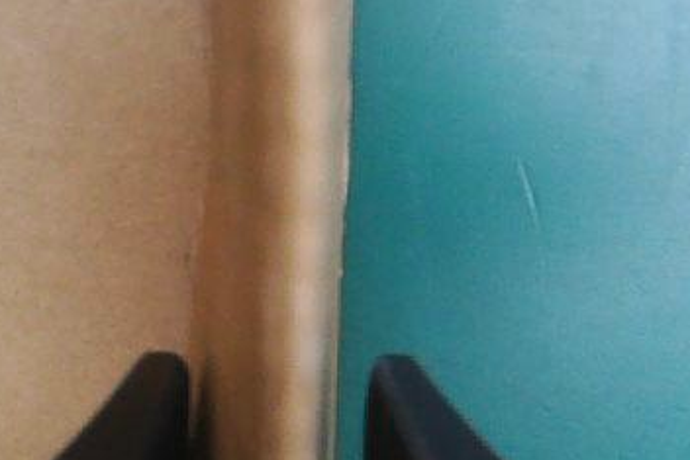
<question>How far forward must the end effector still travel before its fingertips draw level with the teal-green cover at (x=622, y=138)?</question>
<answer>About 4.6 cm.</answer>
